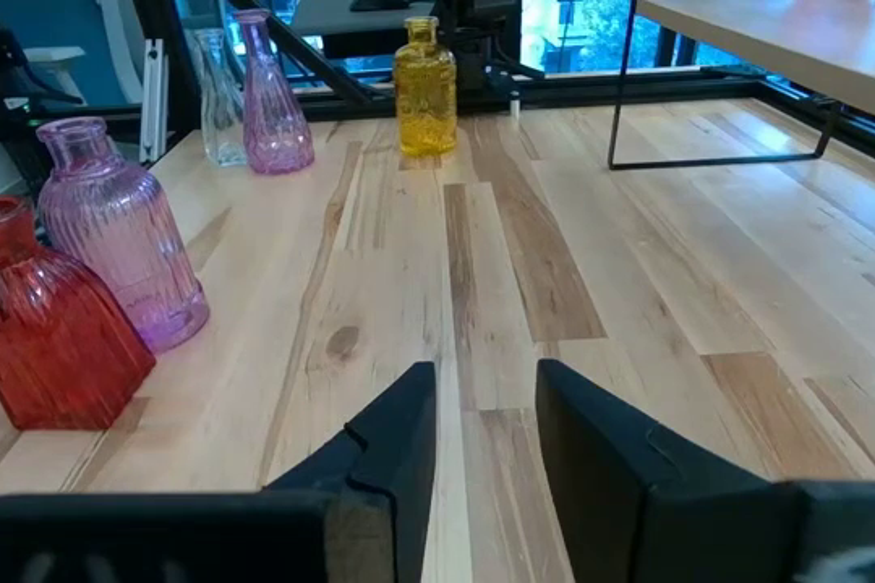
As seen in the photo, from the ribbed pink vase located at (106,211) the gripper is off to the right.
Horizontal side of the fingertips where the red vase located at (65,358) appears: left
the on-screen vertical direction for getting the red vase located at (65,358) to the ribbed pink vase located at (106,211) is up
